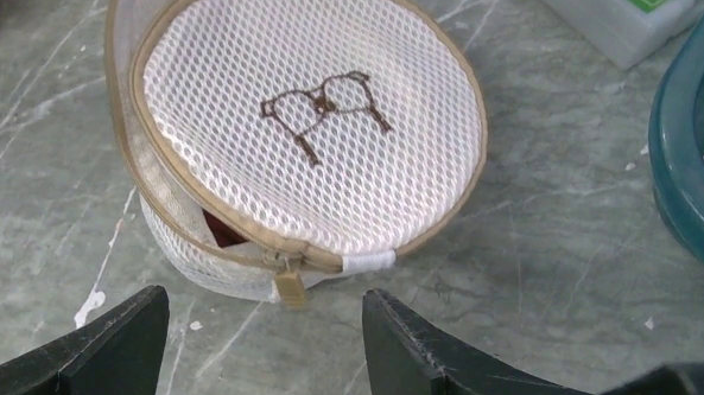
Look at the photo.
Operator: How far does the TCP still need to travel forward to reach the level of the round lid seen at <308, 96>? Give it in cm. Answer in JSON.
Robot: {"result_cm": 11.6}
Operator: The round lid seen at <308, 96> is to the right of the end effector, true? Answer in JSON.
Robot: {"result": true}
